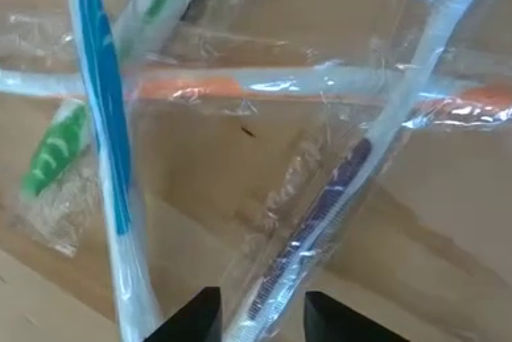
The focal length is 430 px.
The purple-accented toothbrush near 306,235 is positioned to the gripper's right.
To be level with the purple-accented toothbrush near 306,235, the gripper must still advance 0.029m.
